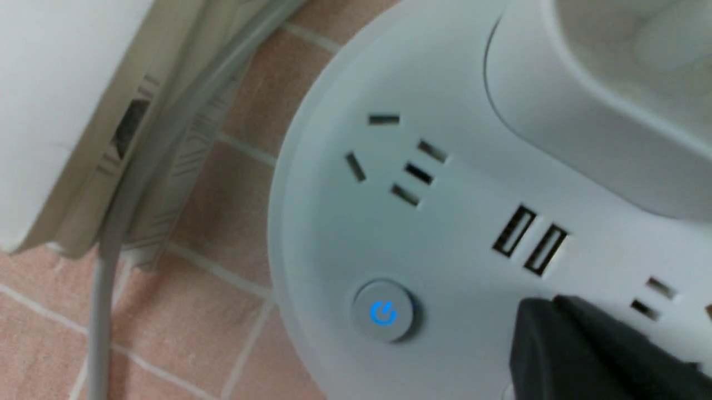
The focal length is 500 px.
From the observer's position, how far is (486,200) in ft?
0.405

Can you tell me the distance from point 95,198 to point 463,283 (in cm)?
10.5

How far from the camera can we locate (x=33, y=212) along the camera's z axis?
0.130m

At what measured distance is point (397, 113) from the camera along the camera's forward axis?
0.124 metres

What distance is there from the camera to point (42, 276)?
6.71 inches

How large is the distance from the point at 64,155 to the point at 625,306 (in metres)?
0.144

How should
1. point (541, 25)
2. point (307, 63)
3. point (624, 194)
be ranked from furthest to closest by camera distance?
point (307, 63)
point (624, 194)
point (541, 25)

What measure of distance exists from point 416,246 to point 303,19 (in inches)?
3.14

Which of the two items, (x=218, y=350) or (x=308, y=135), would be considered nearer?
(x=308, y=135)

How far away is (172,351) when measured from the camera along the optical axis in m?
0.168

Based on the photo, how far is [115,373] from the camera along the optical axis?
17.1cm

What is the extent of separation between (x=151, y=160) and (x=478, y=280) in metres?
0.100

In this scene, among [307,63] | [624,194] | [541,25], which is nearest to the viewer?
[541,25]

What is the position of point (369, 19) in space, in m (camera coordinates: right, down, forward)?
(0.004, -0.056, 0.153)

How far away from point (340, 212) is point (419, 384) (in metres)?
0.048

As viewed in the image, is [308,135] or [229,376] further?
[229,376]

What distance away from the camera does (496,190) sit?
4.84 inches

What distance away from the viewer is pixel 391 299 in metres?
0.126

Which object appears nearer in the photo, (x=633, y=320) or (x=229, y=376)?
(x=633, y=320)

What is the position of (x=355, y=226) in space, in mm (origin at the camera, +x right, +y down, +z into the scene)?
(0, 5, 127)

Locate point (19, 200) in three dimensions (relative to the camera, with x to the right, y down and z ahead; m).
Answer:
(-0.086, -0.001, 0.130)

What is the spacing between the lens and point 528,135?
0.117 m

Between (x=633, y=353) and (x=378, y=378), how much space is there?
61 mm
